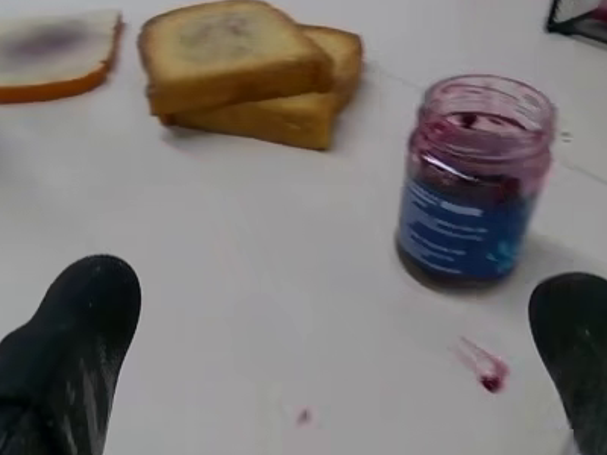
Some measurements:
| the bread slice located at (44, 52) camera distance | 434 mm |
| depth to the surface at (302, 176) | 336 mm |
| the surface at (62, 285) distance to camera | 89 mm |
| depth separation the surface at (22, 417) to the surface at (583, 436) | 25 mm |
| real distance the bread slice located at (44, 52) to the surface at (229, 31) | 146 mm |
